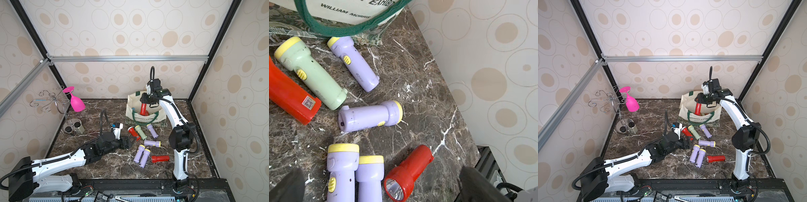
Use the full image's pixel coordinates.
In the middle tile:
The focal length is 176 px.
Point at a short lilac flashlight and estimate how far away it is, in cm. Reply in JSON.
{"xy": [355, 63], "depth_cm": 33.6}
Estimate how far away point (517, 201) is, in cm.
29.0
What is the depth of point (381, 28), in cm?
38.5
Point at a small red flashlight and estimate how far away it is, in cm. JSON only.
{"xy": [407, 174], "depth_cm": 29.4}
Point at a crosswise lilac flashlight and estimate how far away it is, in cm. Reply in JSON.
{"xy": [369, 114], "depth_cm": 30.1}
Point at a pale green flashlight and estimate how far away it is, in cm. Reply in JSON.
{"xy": [312, 76], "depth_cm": 26.8}
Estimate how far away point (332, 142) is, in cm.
28.1
